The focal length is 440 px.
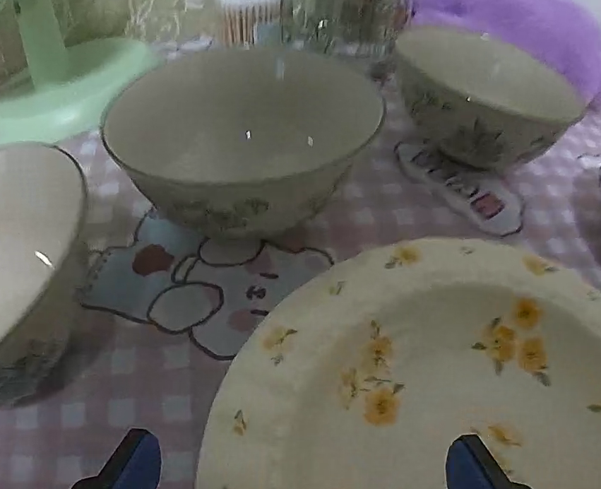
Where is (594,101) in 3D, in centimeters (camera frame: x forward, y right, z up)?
(35.5, 29.5, 16.1)

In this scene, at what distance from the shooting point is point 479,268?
0.579 feet

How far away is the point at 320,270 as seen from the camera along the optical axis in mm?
211

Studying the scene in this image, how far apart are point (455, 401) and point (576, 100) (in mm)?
205

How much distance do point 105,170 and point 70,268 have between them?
0.507 ft

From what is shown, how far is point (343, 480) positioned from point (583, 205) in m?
0.253

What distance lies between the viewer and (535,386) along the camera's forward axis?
162 millimetres

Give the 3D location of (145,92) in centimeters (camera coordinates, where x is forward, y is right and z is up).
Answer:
(20.2, -7.7, 8.0)

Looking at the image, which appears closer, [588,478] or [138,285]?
[588,478]

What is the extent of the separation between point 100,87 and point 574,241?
1.174 feet

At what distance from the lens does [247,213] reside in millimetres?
164

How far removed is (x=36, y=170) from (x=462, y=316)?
0.193 metres

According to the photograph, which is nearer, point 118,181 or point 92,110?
point 118,181

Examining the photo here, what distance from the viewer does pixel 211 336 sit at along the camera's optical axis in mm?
185

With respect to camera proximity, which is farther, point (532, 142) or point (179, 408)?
point (532, 142)

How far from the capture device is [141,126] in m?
0.195

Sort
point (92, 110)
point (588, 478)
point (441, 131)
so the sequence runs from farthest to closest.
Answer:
point (92, 110) → point (441, 131) → point (588, 478)

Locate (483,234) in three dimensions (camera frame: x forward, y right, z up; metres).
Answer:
(0.234, 0.104, 0.009)

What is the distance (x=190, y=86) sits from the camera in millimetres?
219

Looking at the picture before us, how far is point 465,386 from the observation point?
6.43 inches

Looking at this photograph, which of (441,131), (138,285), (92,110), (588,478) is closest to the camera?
(588,478)

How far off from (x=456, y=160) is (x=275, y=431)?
223mm

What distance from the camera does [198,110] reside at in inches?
8.76
